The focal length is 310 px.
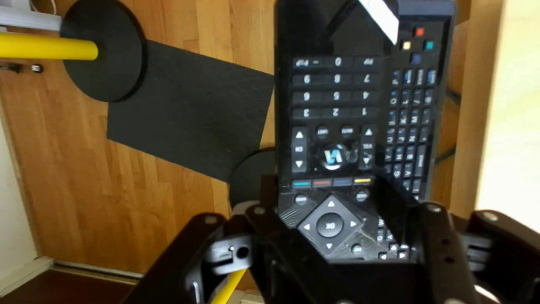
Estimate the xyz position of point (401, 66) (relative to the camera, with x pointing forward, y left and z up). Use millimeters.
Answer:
(147, -62, 42)

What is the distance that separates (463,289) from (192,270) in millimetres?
70

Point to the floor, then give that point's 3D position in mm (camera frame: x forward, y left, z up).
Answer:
(126, 177), at (1276, 599, -97)

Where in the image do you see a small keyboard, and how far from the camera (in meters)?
[409,114], 0.155 meters

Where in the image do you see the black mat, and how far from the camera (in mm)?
[190,105], 1066 mm

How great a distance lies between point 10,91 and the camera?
1.402 meters

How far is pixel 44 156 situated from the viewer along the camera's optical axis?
1435mm

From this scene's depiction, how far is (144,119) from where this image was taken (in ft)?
3.780

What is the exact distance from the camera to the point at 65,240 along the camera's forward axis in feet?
5.047

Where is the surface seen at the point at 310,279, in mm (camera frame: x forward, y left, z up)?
(78, -10, -32)

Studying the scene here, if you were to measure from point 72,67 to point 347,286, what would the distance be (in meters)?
1.369

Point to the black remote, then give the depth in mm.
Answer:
(354, 126), 153 mm

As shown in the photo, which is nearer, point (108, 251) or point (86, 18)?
point (86, 18)

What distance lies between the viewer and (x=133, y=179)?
4.149ft

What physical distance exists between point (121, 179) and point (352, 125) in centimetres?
132.3

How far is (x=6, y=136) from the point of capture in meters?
1.500

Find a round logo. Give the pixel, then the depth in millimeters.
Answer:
[332, 156], 155 millimeters

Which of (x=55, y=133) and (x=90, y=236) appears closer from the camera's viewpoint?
(x=55, y=133)

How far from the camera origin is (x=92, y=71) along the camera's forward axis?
3.710 ft

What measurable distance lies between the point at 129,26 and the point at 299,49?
1.082m

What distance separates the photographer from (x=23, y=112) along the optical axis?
1409 mm

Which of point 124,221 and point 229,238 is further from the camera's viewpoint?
point 124,221
